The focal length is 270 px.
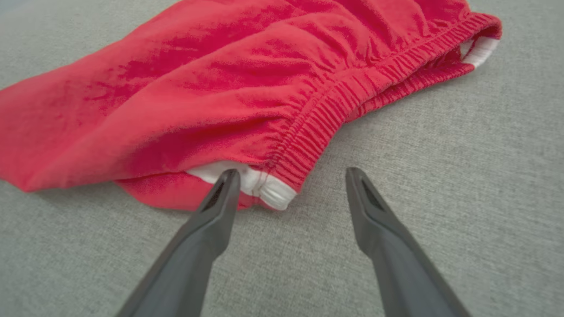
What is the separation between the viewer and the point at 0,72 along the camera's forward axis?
0.884 ft

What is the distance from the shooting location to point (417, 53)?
0.15 meters

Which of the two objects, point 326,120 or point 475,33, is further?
point 475,33

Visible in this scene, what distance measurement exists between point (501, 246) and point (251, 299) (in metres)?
0.11

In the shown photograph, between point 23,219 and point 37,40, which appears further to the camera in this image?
point 37,40

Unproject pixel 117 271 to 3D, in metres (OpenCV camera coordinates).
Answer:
(-0.084, 0.058, 0.135)

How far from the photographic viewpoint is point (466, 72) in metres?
0.16

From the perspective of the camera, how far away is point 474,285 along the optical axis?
0.11m

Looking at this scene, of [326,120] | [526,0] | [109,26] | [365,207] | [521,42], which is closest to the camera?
[365,207]

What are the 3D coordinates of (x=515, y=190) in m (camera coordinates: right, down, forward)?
(0.112, 0.015, 0.126)

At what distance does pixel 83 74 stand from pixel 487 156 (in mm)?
230

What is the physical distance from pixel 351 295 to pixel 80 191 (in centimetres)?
16.6

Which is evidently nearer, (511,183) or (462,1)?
(511,183)

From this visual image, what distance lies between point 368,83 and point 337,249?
0.08 metres

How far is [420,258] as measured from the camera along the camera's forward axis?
0.07 m

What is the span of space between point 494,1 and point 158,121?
312 mm

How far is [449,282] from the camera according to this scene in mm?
109

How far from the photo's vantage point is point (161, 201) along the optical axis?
0.14 meters

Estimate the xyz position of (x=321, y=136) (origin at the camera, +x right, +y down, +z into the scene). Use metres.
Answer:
(0.017, -0.010, 0.119)

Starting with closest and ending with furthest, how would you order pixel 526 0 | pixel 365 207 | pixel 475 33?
pixel 365 207 < pixel 475 33 < pixel 526 0

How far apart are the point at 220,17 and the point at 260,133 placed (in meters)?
0.09

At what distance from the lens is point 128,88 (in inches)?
6.17

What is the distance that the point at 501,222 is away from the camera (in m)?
0.12
